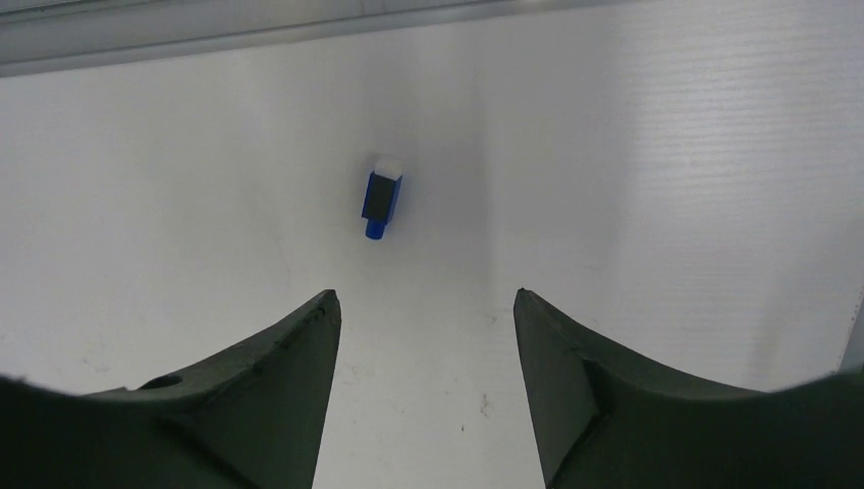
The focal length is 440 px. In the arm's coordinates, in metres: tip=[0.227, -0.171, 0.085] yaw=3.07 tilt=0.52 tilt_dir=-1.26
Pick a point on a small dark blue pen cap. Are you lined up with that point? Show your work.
Small dark blue pen cap: pixel (381, 199)
Going straight down, the gripper lands at: (461, 228)
Error right in the image ~ -0.035 m
Error up in the image ~ 0.016 m
Image right, in the arm's axes = (cos(yaw), sin(yaw)) = (cos(3.07), sin(3.07)) = (-0.997, 0.072)
Image up, in the arm's axes = (-sin(yaw), cos(yaw)) = (-0.072, -0.997)
Move = error right * image right + error up * image up = -0.035 * (-0.997, 0.072) + 0.016 * (-0.072, -0.997) = (0.034, -0.018) m
Target = tip + move = (0.227, -0.171) + (0.034, -0.018) = (0.261, -0.189) m
Distance to move = sqrt(0.034**2 + (-0.018)**2) = 0.038 m
Lined up (within 0.02 m)? 0.038 >= 0.02, so no
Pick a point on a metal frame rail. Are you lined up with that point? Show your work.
Metal frame rail: pixel (306, 25)
Going straight down, the gripper lands at: (461, 228)
Error right in the image ~ -0.073 m
Error up in the image ~ 0.090 m
Image right, in the arm's axes = (cos(yaw), sin(yaw)) = (cos(3.07), sin(3.07)) = (-0.997, 0.072)
Image up, in the arm's axes = (-sin(yaw), cos(yaw)) = (-0.072, -0.997)
Move = error right * image right + error up * image up = -0.073 * (-0.997, 0.072) + 0.090 * (-0.072, -0.997) = (0.066, -0.095) m
Target = tip + move = (0.227, -0.171) + (0.066, -0.095) = (0.293, -0.266) m
Distance to move = sqrt(0.066**2 + (-0.095)**2) = 0.116 m
Lined up (within 0.02 m)? 0.116 >= 0.02, so no
